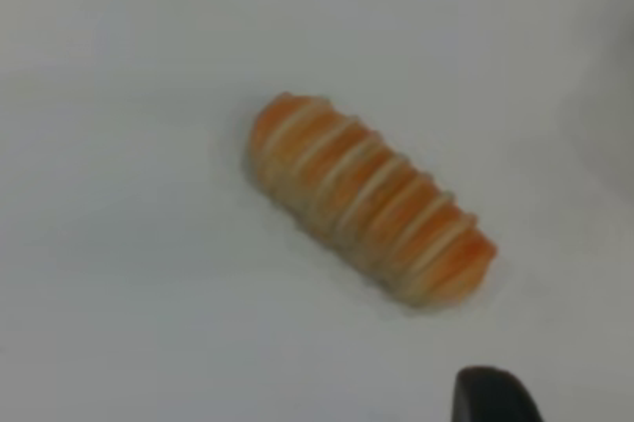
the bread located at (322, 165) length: 6 in.
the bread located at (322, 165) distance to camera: 20 in.
